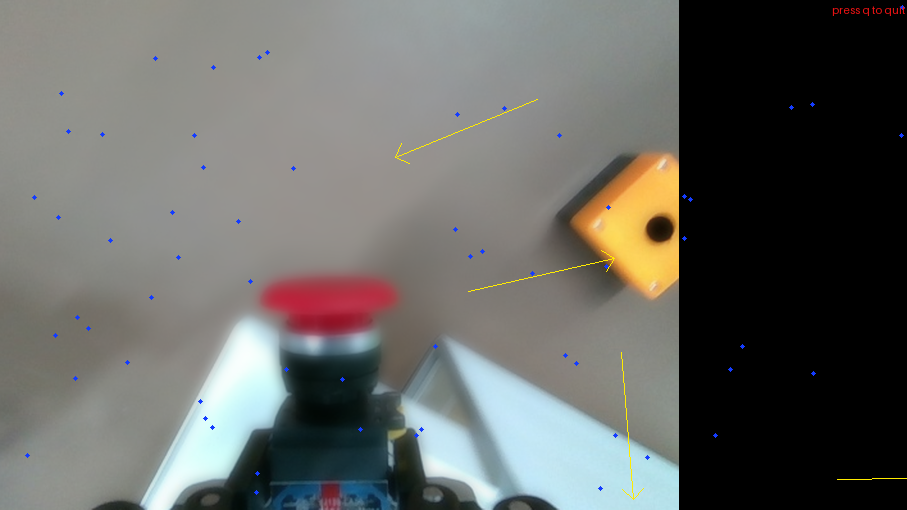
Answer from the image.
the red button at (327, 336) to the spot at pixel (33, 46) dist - 0.394 m
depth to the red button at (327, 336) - 0.134 m
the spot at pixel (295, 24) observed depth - 0.383 m
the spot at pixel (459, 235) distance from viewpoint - 0.409 m
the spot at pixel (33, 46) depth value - 0.397 m
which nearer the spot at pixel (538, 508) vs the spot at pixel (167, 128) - The spot at pixel (538, 508)
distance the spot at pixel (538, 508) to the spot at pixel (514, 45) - 0.359 m
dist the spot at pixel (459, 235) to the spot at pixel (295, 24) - 0.208 m
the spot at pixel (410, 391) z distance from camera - 0.429 m
